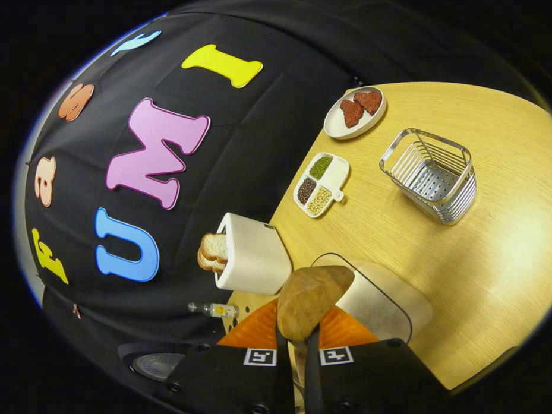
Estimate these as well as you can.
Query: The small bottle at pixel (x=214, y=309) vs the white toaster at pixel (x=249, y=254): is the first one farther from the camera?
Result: Yes.
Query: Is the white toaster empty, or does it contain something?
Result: The toaster contains slices of bread.
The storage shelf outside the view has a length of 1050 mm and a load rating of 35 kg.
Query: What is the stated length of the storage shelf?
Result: The stated length of the storage shelf is 1050 mm.
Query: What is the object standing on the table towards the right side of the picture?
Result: It is a silver metal basket with a handle.
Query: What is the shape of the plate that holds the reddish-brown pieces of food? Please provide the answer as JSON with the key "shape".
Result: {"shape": "round"}
